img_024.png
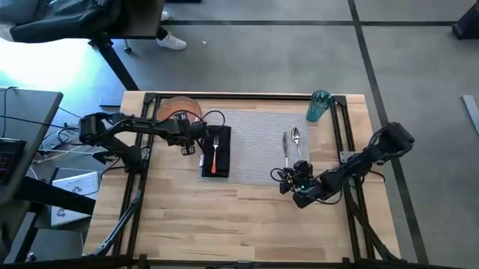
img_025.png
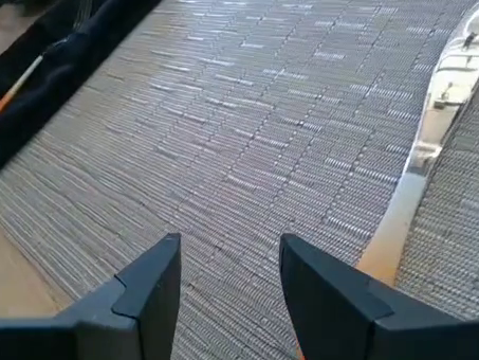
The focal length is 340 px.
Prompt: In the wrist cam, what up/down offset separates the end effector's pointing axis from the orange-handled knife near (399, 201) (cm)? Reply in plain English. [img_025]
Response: 0.3 centimetres up in the tool frame.

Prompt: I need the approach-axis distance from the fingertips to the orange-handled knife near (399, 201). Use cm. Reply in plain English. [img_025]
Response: Around 3.2 centimetres forward.

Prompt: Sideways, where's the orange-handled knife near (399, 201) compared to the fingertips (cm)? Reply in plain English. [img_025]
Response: I'd say 6.8 centimetres right.

